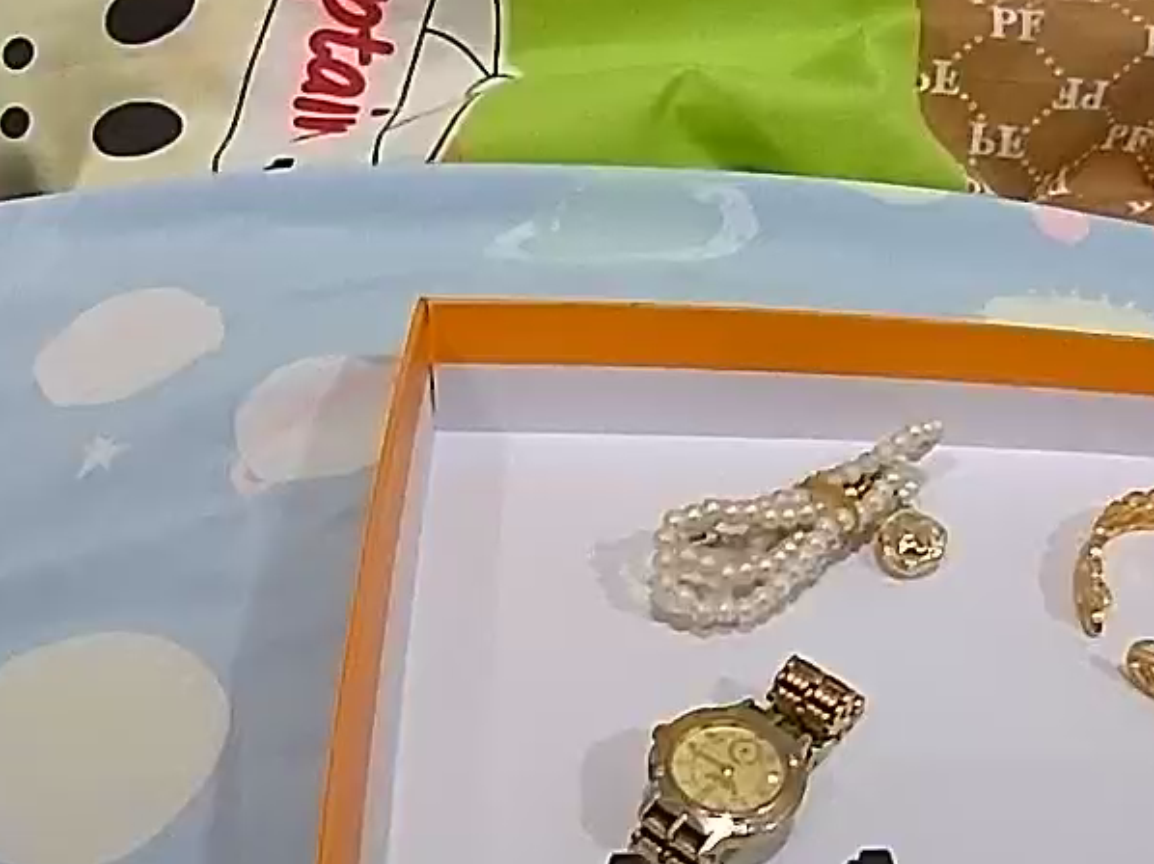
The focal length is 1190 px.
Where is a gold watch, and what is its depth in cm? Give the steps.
Pixel: (730, 766)
Opposite edges: (662, 726), (796, 811)
Size in the image = √((796 − 662)² + (811 − 726)²) = 159 px
Actual size ≈ 2.3 cm
Depth = focal length × actual size / size in the image = 1190 × 2.3 / 159 = 17.2 cm
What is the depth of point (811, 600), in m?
0.215
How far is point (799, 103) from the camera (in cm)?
32.7
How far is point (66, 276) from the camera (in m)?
0.262
